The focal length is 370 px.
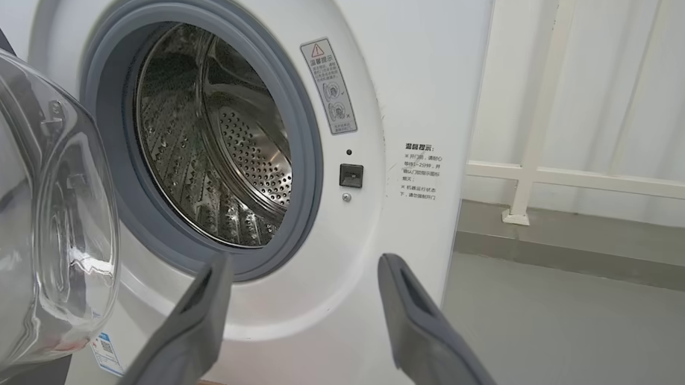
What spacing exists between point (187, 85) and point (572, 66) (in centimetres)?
109.6

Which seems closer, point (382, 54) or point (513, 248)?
point (382, 54)

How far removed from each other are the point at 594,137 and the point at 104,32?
52.10 inches

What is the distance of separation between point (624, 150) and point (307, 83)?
1.159 m

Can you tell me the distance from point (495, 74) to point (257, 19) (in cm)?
104.6

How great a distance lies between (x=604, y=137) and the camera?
4.003ft

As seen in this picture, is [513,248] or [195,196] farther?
[513,248]

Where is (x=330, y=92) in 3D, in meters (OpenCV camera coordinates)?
(-0.012, -0.088, 0.342)

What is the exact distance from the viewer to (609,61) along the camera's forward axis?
116.9 cm

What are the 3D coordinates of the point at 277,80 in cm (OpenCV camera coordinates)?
(-6.1, -10.4, 35.1)

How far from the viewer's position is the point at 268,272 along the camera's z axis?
1.434 feet

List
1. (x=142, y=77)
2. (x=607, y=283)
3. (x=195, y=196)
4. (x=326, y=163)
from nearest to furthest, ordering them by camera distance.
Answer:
1. (x=326, y=163)
2. (x=142, y=77)
3. (x=195, y=196)
4. (x=607, y=283)

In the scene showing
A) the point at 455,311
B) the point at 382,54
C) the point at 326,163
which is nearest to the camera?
the point at 382,54

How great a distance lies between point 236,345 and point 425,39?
1.368 ft

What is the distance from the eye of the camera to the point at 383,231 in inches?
13.70

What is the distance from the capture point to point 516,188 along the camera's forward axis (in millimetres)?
1221

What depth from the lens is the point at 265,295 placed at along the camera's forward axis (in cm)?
44.7

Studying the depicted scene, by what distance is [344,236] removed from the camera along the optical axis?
1.259 ft

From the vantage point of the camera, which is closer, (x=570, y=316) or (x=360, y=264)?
(x=360, y=264)

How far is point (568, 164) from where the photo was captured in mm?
1268

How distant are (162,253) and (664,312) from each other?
3.813 feet

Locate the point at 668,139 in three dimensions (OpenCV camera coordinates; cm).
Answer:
(92.6, -14.6, 115.8)

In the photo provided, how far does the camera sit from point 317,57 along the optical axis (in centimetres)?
33.6
